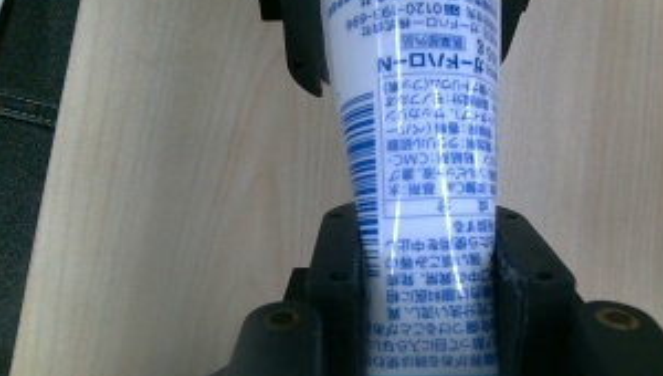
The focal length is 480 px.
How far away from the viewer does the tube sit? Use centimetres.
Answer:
~7.0 cm.
